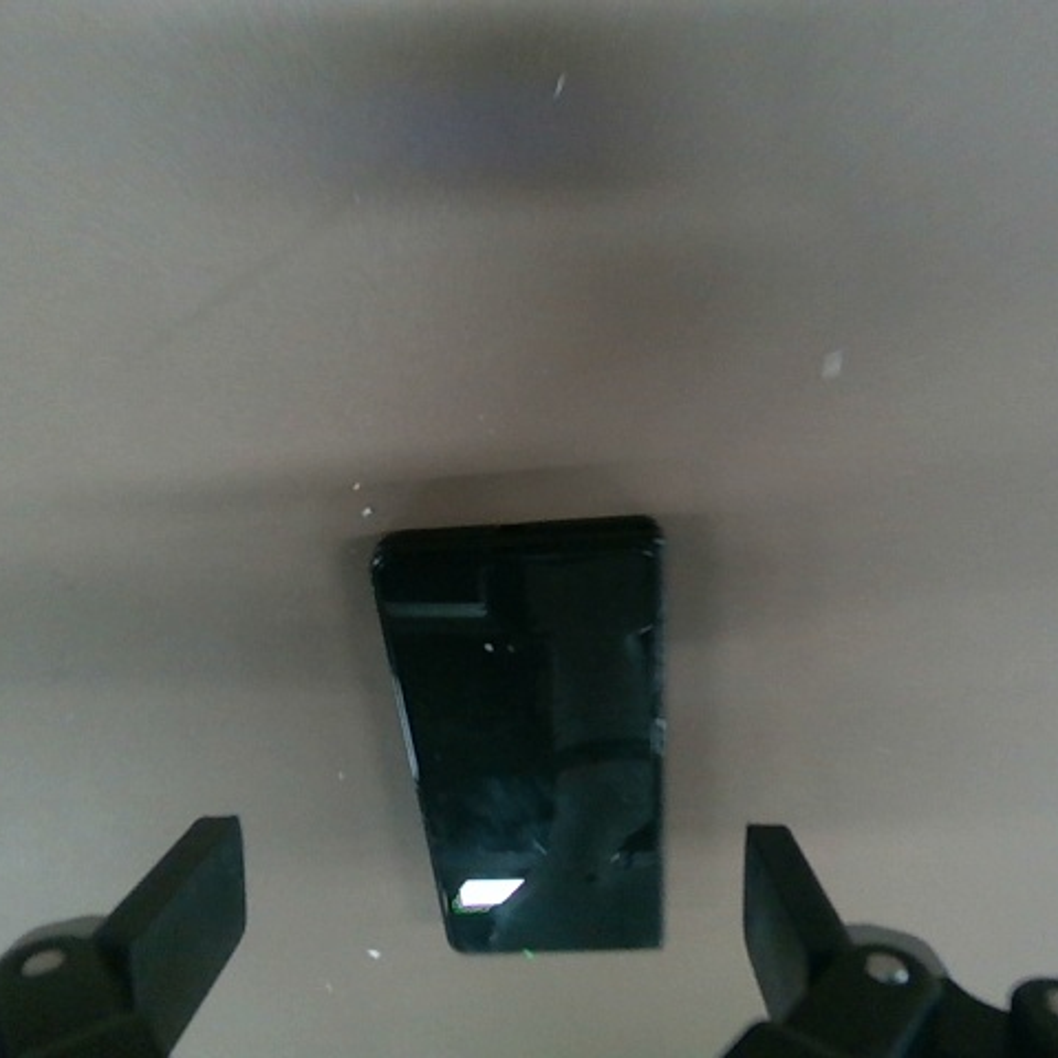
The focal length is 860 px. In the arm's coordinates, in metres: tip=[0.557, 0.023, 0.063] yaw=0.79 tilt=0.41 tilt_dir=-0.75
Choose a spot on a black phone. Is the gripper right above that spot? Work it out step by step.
Black phone: pixel (521, 629)
Going straight down, the gripper lands at: (510, 647)
Error right in the picture ≈ 0.002 m
Error up in the picture ≈ 0.006 m
Picture right, in the arm's axes = (cos(yaw), sin(yaw)) = (cos(0.79), sin(0.79)) = (0.704, 0.710)
Picture up, in the arm's axes = (-sin(yaw), cos(yaw)) = (-0.710, 0.704)
Move = error right × picture right + error up × picture up = 0.002 × (0.704, 0.710) + 0.006 × (-0.710, 0.704) = (-0.003, 0.006) m
Goal = tip + move = (0.557, 0.023) + (-0.003, 0.006) = (0.554, 0.029) m
Distance to move = √((-0.003)² + 0.006²) = 0.007 m
Lined up (within 0.02 m)? 0.007 < 0.02, so yes
